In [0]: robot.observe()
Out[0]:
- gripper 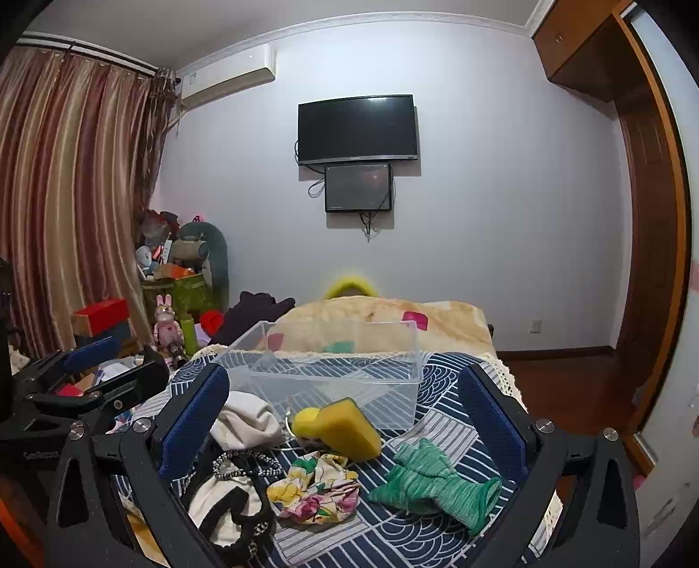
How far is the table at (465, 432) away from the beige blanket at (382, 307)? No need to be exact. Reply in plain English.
Just about 0.69m.
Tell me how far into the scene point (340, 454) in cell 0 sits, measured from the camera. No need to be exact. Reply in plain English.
Point (340, 454) in cell 0 sits about 0.22m away.
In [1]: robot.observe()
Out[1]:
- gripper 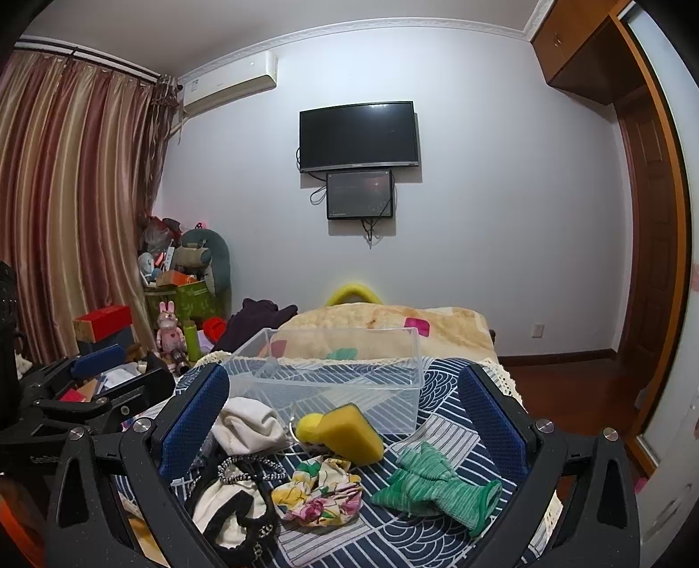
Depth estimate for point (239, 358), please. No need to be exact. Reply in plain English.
Maybe 0.36m.
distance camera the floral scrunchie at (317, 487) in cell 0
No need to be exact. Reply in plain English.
Depth: 0.19m.
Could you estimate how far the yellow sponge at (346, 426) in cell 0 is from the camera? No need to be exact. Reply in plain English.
I'd say 0.21m.
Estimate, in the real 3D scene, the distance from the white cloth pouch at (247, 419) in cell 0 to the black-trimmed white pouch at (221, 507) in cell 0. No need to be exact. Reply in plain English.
It comes to 0.10m.
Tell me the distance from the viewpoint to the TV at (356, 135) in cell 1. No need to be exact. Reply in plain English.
About 1.48m.
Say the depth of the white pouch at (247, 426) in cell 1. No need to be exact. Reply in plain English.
Close to 0.24m.
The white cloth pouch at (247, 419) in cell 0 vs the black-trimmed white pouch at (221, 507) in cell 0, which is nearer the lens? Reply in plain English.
The nearer one is the black-trimmed white pouch.
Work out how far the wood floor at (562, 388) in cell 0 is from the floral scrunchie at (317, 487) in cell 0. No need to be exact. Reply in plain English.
Looks like 1.75m.
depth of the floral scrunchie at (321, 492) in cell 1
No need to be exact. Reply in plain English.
Somewhere near 0.19m.
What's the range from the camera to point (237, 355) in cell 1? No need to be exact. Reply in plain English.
I'd say 0.35m.
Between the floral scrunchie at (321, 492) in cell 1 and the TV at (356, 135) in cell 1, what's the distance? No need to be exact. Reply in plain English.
Somewhere around 1.68m.
